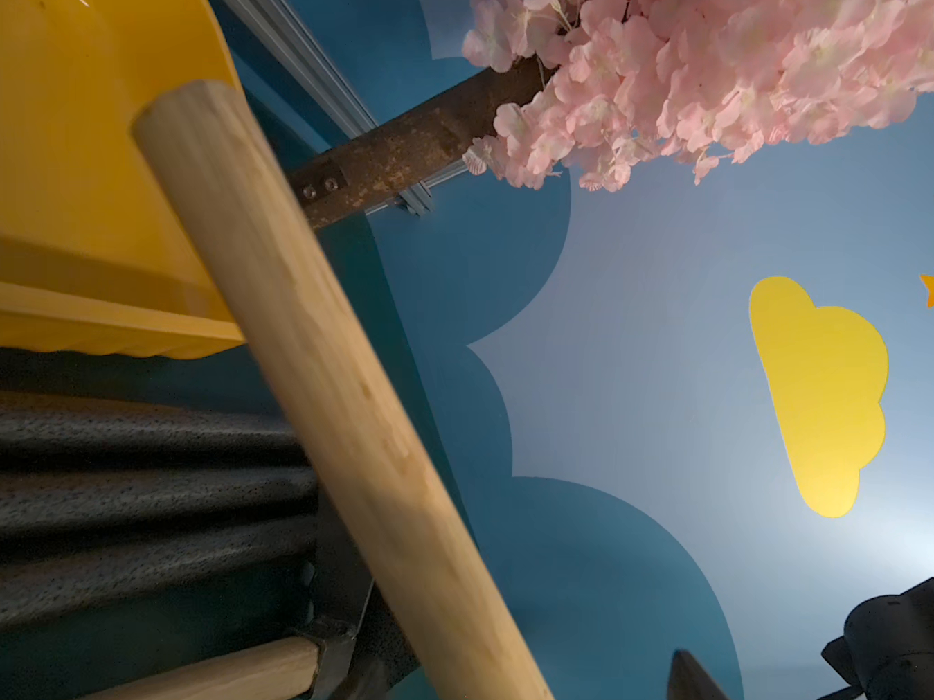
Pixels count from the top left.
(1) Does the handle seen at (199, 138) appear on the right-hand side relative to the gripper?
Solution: no
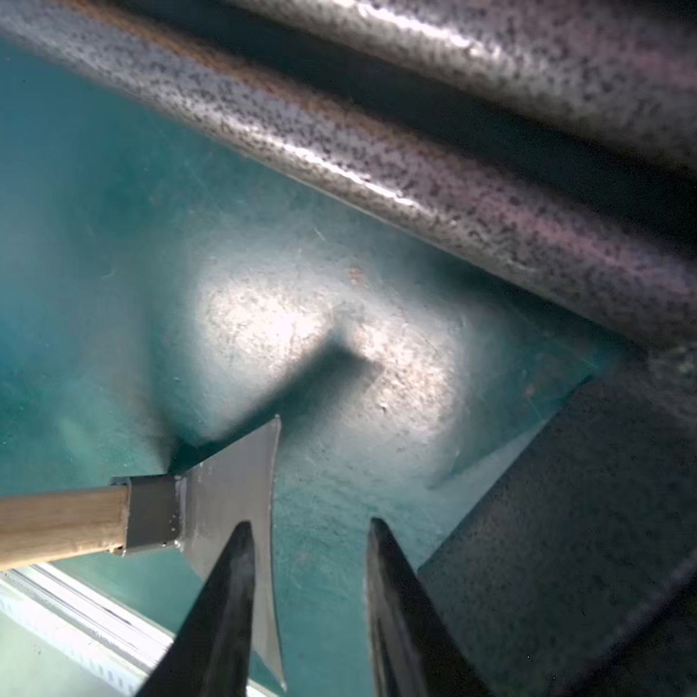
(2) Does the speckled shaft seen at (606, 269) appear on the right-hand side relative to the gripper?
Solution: yes
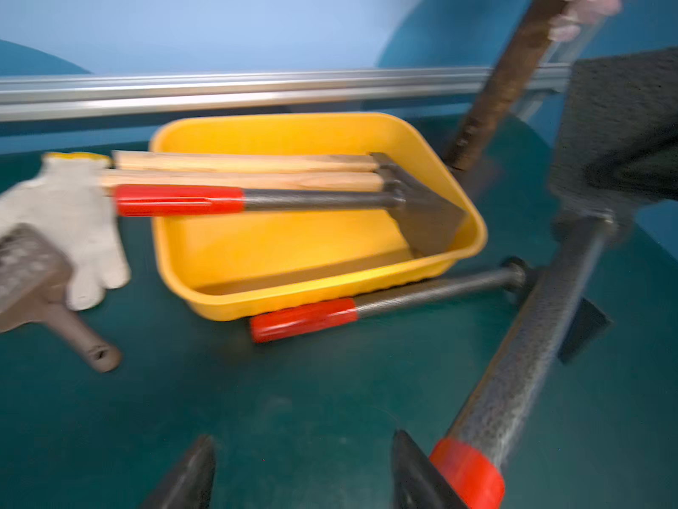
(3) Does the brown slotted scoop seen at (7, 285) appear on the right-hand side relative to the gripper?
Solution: no
